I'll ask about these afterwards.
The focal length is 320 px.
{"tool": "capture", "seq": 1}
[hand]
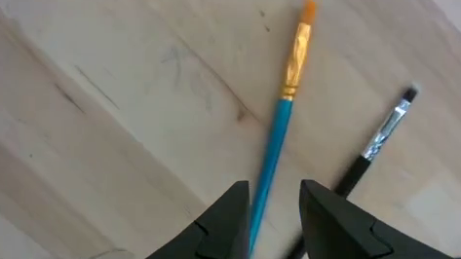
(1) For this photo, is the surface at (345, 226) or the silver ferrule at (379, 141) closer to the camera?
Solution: the surface at (345, 226)
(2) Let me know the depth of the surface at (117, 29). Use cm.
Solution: about 14 cm
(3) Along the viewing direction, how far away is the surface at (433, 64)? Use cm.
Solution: about 14 cm
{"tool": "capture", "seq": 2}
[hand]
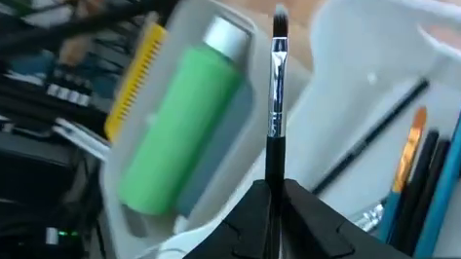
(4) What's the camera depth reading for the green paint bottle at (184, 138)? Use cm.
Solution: about 24 cm
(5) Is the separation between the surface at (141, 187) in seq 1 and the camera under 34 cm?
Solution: yes
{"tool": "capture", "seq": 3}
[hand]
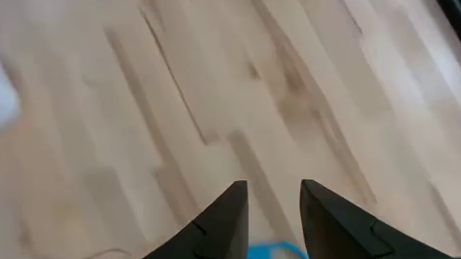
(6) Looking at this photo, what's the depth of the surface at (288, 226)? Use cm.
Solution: about 32 cm
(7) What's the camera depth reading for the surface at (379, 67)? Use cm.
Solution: about 39 cm
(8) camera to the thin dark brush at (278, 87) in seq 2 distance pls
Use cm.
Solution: about 11 cm
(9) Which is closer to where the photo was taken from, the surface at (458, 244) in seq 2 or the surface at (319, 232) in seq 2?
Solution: the surface at (319, 232) in seq 2
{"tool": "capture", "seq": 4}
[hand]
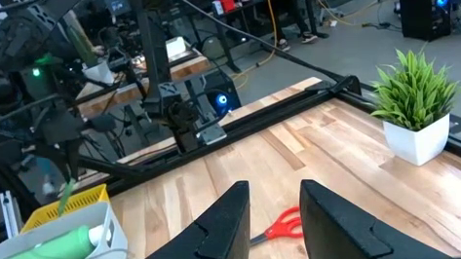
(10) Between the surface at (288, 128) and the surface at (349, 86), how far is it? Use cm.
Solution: about 20 cm
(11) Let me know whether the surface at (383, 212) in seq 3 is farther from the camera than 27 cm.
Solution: yes
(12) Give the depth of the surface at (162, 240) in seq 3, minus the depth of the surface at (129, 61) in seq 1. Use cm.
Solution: 16 cm
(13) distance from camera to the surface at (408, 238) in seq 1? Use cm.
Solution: about 6 cm
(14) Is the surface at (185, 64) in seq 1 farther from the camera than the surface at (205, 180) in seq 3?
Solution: no
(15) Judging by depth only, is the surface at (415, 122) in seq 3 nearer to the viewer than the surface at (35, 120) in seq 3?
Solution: no
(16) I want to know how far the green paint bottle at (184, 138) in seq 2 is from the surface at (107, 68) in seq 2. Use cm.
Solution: about 144 cm
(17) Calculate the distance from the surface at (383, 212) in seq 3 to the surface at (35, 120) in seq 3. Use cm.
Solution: about 38 cm
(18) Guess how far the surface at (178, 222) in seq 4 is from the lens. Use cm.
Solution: about 55 cm
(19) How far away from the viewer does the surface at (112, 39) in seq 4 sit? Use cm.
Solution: about 171 cm
